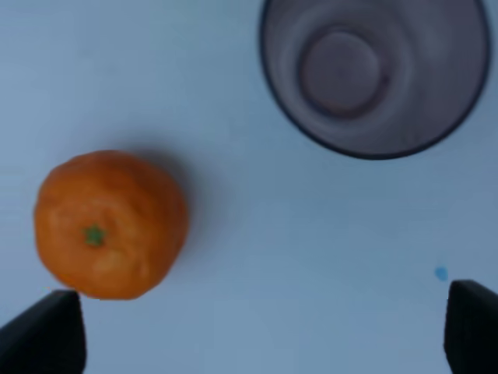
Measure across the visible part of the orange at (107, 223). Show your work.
Real size ≈ 6.9 cm
Edges: (40, 190), (175, 257)
Size in pixels = √((175 − 40)² + (257 − 190)²) = 151 px
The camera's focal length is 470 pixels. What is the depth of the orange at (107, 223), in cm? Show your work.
Depth = focal length × real size ÷ size in pixels = 470 × 6.9 ÷ 151 = 21.5 cm
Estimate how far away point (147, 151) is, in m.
0.252
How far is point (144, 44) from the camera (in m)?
0.243
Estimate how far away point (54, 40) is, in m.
0.246
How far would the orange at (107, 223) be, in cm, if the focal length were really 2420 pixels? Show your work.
Depth = focal length × real size ÷ size in pixels = 2420 × 6.9 ÷ 151 = 110.6 cm
